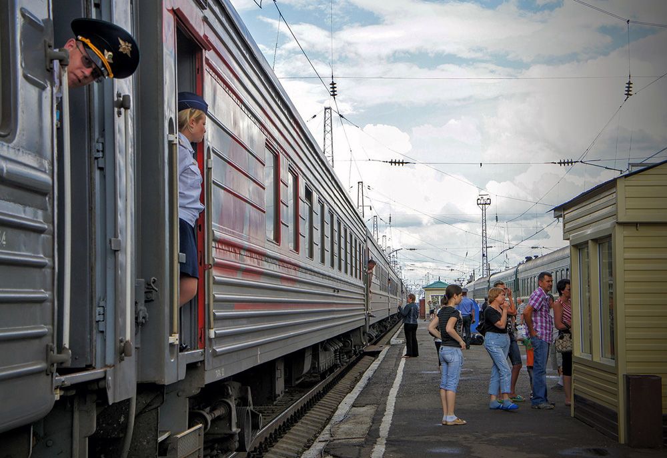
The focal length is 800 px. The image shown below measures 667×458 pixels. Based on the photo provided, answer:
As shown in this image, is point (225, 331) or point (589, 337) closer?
point (225, 331)

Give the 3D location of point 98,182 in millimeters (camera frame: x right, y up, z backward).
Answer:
(-1083, 215, -3691)

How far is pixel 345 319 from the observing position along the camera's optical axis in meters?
14.3

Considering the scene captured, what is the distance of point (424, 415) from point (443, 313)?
1.39 meters

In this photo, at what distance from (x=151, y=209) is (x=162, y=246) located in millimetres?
212

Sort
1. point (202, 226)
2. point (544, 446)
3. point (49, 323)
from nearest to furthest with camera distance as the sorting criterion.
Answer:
point (49, 323), point (202, 226), point (544, 446)

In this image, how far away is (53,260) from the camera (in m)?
3.11

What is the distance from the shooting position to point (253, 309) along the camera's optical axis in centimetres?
643

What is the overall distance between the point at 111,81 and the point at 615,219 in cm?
508

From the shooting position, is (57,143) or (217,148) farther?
(217,148)

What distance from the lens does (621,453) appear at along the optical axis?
7.09 meters

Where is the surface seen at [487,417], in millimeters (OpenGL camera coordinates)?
(1797, -2207, -9367)

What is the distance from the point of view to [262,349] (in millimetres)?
6871

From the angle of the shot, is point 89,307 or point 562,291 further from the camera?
point 562,291

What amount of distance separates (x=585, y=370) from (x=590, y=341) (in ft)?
1.09

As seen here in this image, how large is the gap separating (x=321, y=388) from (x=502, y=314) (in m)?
4.00

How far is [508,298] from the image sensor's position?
436 inches

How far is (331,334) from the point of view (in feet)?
39.7

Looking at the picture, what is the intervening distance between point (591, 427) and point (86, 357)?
6.37 meters

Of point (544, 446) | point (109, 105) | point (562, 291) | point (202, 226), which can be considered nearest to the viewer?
point (109, 105)

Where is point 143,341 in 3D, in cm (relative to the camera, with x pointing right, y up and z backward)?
(-99, -59, -418)

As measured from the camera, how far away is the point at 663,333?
7.26 m

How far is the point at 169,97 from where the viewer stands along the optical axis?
448 centimetres
